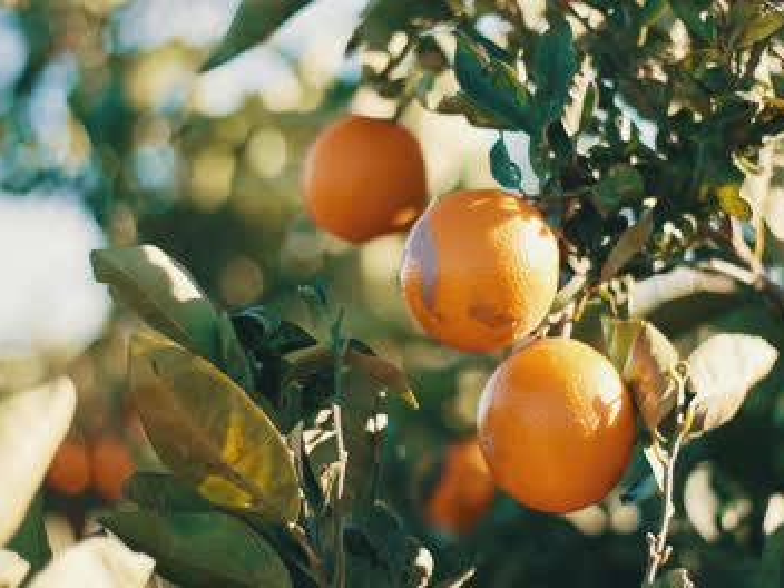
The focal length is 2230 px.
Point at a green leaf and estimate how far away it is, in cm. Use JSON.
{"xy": [212, 433], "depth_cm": 86.3}
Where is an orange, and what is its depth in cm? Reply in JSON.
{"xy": [555, 426], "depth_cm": 93.4}
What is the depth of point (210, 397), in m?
0.856
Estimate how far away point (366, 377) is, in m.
0.950
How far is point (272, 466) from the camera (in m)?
0.861
